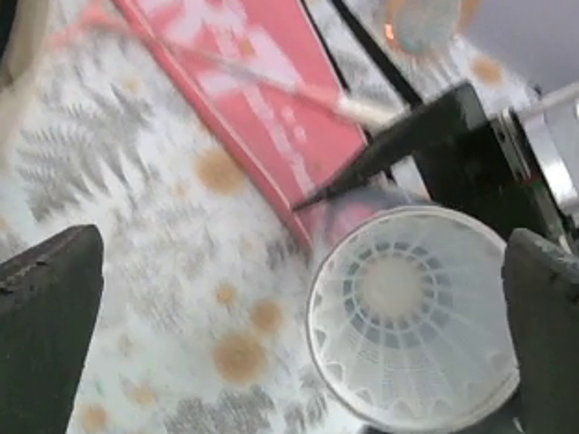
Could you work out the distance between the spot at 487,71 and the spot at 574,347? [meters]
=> 0.77
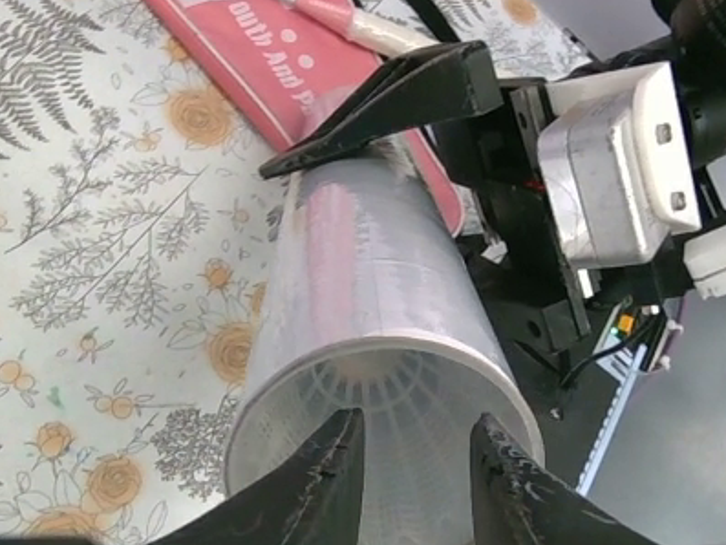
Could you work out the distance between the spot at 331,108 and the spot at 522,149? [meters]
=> 0.27
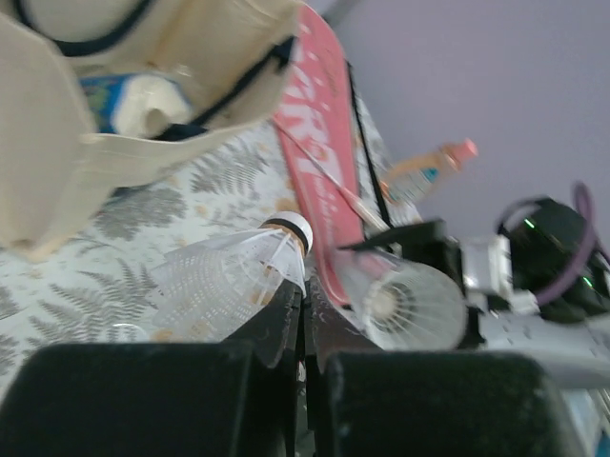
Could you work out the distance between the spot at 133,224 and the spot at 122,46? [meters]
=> 0.21
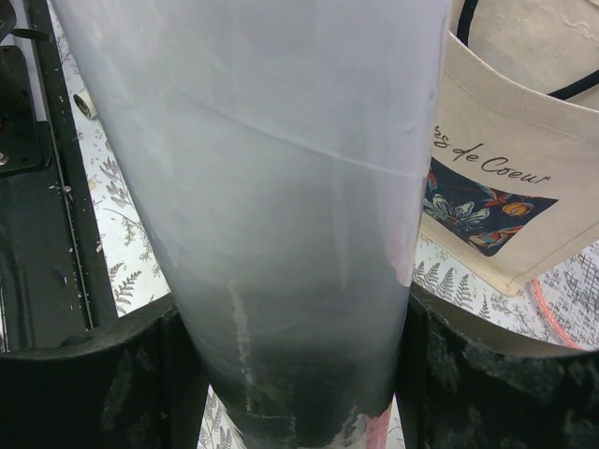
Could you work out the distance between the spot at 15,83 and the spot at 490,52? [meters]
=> 0.54
